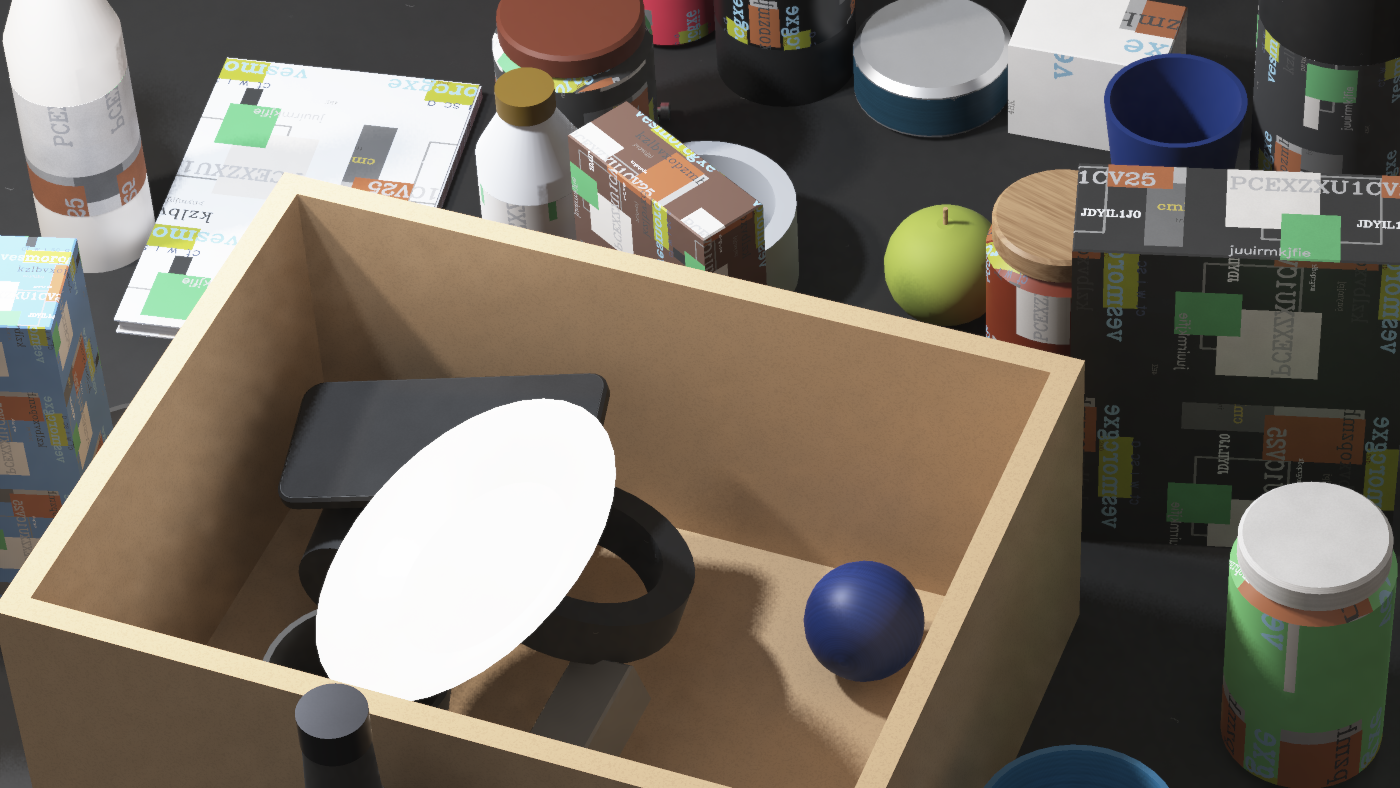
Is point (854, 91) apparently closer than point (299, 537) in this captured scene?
No

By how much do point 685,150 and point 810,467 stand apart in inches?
6.39

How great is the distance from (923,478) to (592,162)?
0.722ft

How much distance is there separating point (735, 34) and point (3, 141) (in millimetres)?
400

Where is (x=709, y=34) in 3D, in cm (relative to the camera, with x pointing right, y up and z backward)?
(0.5, 19.7, -249.3)

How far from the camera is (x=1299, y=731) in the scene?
6.755ft

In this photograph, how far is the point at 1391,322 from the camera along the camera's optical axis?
208.6 centimetres

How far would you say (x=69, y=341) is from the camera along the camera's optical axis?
6.842ft

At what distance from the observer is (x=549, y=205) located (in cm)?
228.3

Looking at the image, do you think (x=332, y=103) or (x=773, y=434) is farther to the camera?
(x=332, y=103)

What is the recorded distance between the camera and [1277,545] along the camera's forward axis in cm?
201.7

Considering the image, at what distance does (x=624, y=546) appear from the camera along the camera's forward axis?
7.034 feet

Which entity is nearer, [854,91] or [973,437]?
[973,437]

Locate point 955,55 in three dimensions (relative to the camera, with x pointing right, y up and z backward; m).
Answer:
(0.136, 0.180, -2.418)

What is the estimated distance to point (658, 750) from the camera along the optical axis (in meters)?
2.124

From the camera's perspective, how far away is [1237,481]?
7.121ft

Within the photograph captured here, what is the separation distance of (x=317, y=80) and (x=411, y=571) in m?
0.456

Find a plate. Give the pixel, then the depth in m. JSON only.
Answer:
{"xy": [466, 549], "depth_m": 2.078}

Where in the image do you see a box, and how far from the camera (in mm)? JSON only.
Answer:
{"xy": [1232, 343], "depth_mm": 2107}
